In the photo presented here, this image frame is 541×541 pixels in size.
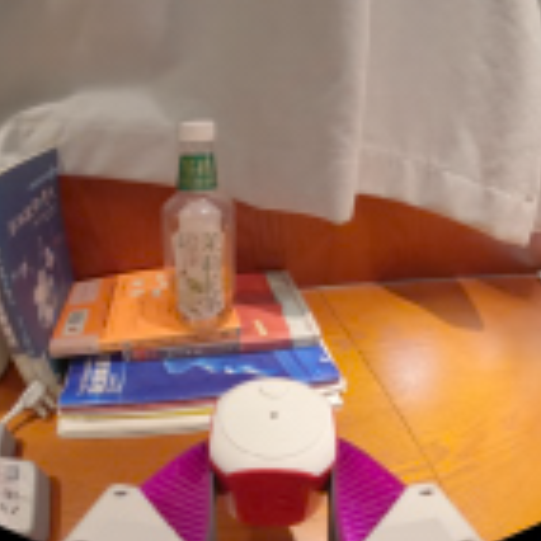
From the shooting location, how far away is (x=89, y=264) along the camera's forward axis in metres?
0.409

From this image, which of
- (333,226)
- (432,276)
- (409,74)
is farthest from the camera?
(432,276)

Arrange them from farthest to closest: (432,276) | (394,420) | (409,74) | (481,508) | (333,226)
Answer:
(432,276), (333,226), (409,74), (394,420), (481,508)

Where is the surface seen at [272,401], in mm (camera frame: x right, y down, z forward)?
(1, 54, 131)

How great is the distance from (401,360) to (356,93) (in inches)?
12.16

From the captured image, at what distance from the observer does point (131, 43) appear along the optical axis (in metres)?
0.306

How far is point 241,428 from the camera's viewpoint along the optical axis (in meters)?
0.119

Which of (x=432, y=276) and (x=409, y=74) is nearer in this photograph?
(x=409, y=74)

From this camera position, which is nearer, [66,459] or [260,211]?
[66,459]

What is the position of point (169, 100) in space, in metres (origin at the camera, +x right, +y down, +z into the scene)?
(-0.119, -0.208, 0.352)

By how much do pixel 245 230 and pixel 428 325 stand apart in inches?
11.81

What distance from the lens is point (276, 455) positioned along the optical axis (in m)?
0.108

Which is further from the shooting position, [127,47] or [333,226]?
[333,226]

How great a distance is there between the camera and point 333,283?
20.88 inches

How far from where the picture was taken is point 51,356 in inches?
11.28

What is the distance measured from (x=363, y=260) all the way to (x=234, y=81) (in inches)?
13.29

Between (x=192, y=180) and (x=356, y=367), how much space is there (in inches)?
10.66

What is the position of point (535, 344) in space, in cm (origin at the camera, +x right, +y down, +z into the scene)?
(44.8, 10.9, 41.5)

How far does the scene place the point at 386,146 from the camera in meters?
0.418

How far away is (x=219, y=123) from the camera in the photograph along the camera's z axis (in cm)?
34.6

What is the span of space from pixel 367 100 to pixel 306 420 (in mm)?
407

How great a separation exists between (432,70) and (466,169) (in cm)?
14.5

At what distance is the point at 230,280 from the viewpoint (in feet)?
1.043
